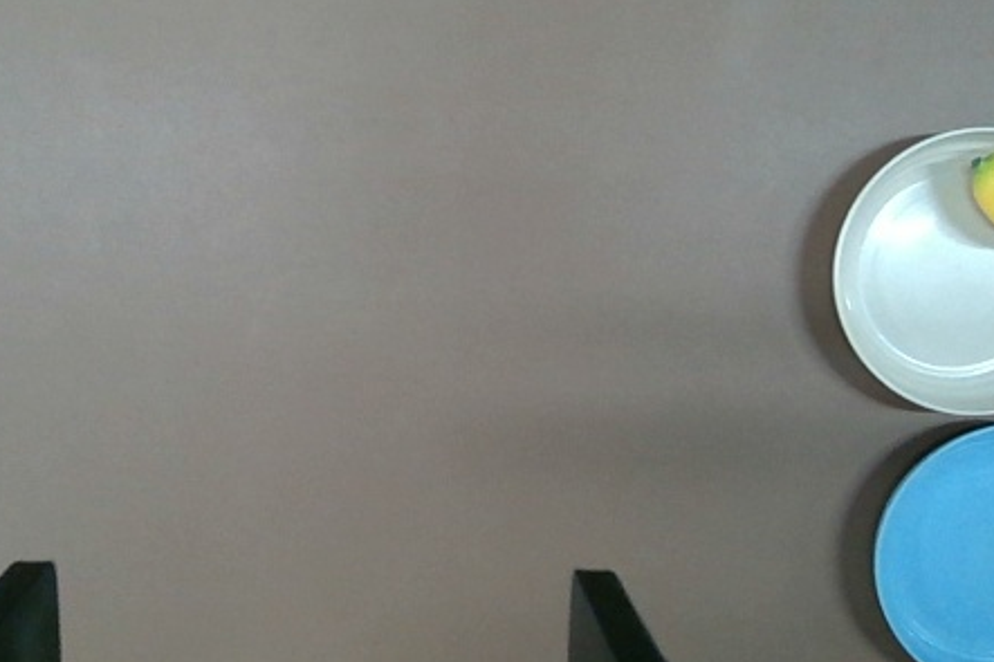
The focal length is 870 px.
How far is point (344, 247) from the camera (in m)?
0.624
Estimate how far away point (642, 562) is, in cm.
63.4
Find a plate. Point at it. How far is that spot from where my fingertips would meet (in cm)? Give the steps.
Where the fingertips would meet: at (315, 612), depth ~ 16.4 cm
Plate: at (959, 313), depth ~ 60.7 cm
Ahead = object depth - fingertip depth = 60.7 - 16.4 = 44.3 cm
Right of the fingertips ~ 42.5 cm
Down from the fingertips ~ -4.1 cm
Distance = sqrt(ahead**2 + right**2 + down**2) = sqrt(44.3**2 + 42.5**2 + (-4.1)**2) = 61.5 cm
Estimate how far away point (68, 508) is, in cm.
64.3
